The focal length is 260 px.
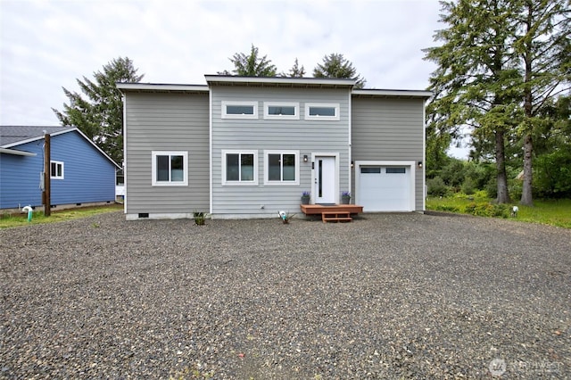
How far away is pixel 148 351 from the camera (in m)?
2.03

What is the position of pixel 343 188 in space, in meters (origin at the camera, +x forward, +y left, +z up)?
(9.59, -2.18, 0.05)

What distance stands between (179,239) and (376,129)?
26.7 feet

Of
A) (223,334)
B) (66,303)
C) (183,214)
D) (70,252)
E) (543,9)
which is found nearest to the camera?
(223,334)

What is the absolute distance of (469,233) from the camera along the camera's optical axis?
6863 mm

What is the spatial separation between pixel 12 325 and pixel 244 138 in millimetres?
7651

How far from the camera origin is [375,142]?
33.4ft

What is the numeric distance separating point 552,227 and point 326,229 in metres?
7.02

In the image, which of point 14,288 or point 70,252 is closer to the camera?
point 14,288

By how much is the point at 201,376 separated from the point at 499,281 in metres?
3.96

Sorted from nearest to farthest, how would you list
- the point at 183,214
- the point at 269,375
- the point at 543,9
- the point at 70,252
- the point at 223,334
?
the point at 269,375 → the point at 223,334 → the point at 70,252 → the point at 183,214 → the point at 543,9

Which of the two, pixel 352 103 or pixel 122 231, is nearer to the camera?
pixel 122 231

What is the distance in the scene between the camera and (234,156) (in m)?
9.32

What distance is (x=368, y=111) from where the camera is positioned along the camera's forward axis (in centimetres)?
1009

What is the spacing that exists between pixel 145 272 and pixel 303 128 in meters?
7.12

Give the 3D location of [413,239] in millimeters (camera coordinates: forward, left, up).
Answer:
(6090, -3029, -1171)

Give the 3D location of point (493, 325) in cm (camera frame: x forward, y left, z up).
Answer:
(242, -196, -127)

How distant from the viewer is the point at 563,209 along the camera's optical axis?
11688 mm

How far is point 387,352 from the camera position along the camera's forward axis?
2021 mm

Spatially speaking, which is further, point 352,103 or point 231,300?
point 352,103

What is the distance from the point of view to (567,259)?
15.3 ft

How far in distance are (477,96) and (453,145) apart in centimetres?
334

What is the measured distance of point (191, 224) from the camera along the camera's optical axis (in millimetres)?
8352
